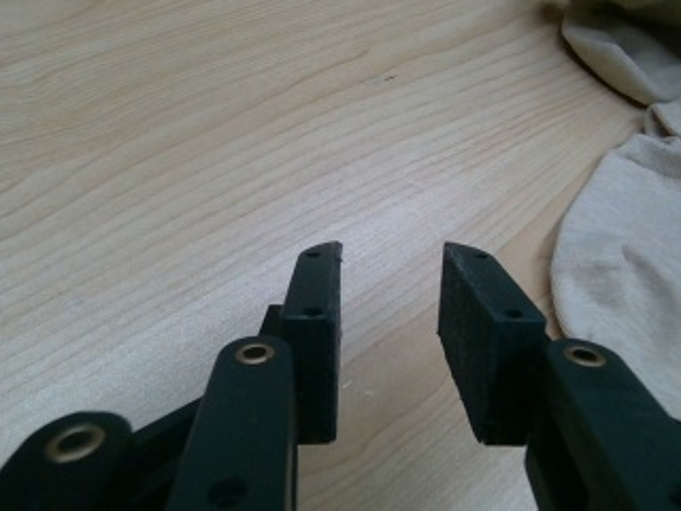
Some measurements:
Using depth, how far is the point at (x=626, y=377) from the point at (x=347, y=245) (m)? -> Roughly 0.110m.
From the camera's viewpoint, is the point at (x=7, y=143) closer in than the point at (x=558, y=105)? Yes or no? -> Yes.
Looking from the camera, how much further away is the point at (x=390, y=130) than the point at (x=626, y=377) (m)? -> Just about 0.134m.
